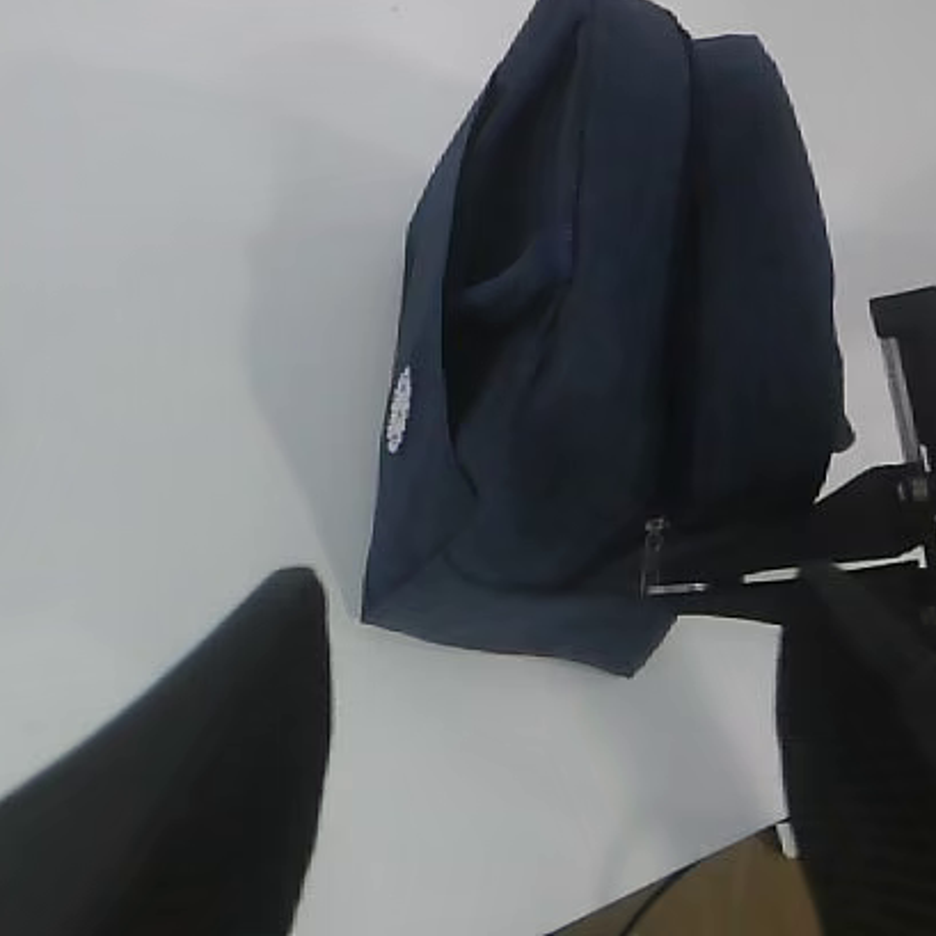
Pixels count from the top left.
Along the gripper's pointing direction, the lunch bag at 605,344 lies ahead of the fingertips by 177mm.
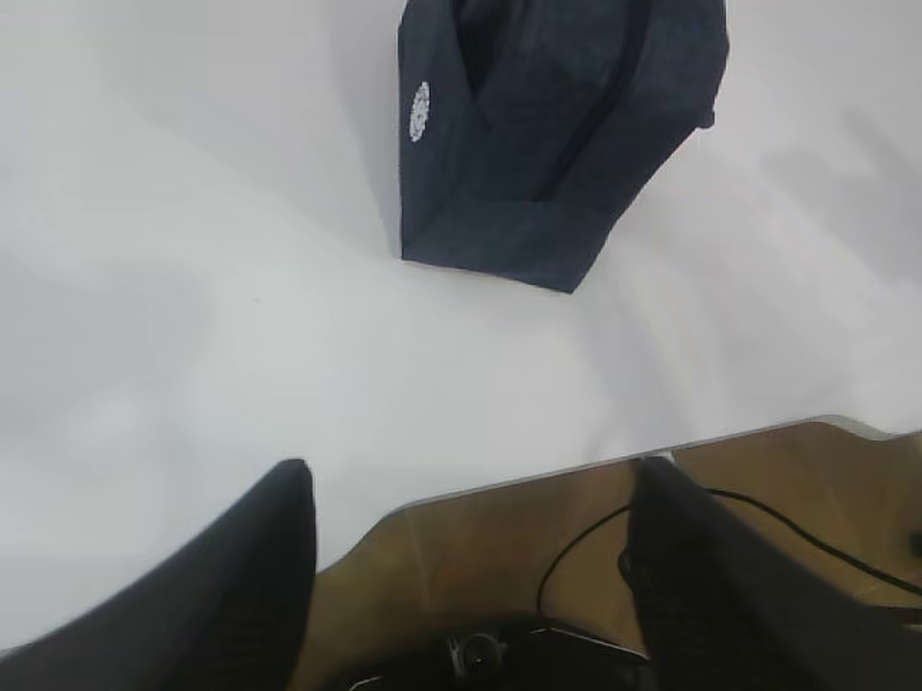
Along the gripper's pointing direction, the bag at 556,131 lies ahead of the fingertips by 251mm.
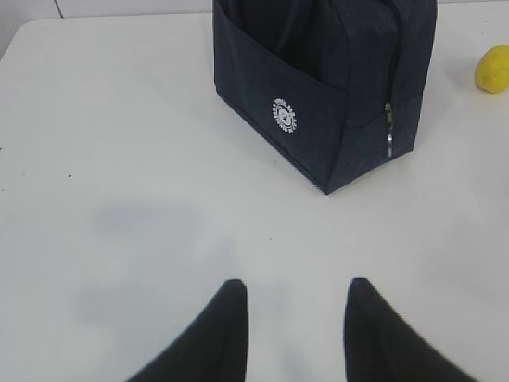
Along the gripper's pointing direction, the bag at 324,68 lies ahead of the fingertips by 266mm.
